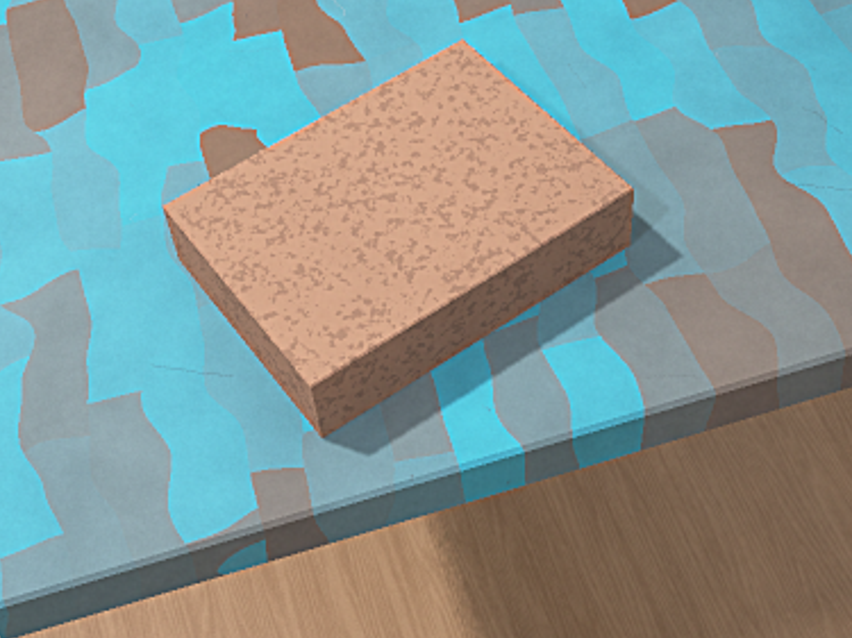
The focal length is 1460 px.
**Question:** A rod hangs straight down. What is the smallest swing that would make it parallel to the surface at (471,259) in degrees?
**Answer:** 90

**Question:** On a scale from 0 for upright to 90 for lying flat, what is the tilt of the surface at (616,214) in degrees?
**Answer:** 1

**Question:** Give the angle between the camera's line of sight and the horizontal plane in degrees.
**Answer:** 54

